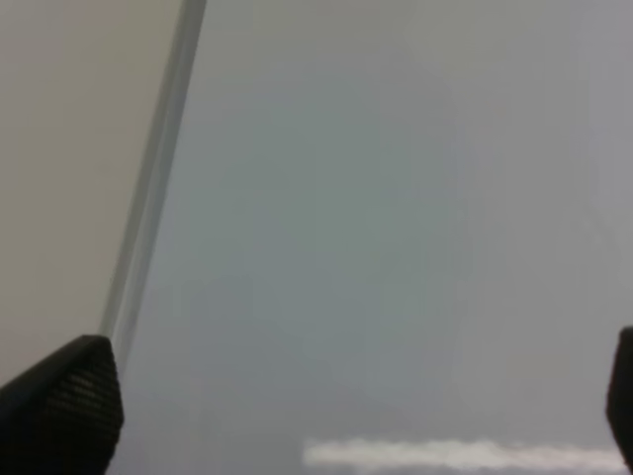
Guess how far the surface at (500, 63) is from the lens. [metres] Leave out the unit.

0.463

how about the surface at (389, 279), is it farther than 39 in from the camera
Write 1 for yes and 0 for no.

0

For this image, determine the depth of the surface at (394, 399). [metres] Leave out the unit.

0.374

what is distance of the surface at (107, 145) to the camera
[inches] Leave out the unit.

17.5

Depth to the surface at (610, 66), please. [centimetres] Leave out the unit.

45.9

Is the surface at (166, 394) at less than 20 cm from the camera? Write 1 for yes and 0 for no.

0

